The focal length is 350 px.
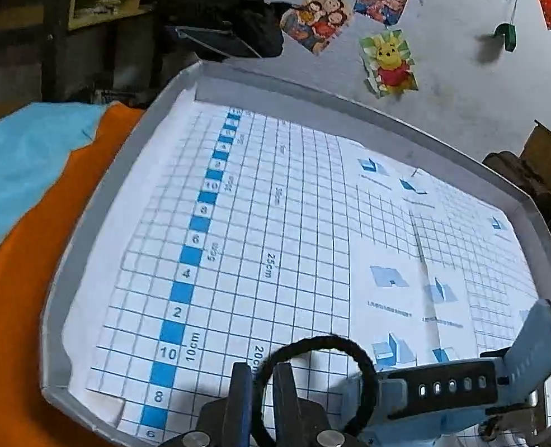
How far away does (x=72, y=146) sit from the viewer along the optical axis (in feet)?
1.156

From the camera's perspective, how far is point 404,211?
0.240 m

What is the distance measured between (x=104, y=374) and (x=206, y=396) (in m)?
0.043

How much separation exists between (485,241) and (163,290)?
25.5cm

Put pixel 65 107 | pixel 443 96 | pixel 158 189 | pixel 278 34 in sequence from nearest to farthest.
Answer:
pixel 158 189 → pixel 65 107 → pixel 278 34 → pixel 443 96

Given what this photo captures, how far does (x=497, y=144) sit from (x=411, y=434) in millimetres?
2471

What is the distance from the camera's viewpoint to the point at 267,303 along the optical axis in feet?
0.514

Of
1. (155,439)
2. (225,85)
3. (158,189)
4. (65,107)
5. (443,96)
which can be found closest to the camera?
(155,439)

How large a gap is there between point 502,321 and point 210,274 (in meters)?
0.204

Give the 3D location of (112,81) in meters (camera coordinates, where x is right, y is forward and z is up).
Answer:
(-0.923, 1.748, 0.872)

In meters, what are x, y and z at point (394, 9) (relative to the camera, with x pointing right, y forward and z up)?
(0.648, 1.563, 1.212)

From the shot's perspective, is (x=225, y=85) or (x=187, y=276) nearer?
(x=187, y=276)

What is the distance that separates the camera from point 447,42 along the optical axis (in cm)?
164.0

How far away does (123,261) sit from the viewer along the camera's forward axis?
146 mm

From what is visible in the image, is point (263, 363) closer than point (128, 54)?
Yes

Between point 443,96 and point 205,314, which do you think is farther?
point 443,96

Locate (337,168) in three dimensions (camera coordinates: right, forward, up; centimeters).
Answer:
(4.4, 24.3, 4.0)

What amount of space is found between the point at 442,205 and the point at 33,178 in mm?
378

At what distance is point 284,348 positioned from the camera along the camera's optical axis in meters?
0.141

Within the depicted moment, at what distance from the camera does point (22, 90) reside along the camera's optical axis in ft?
2.488

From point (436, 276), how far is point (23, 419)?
0.241 m

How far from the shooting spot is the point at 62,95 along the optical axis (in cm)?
75.3

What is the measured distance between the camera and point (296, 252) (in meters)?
0.182
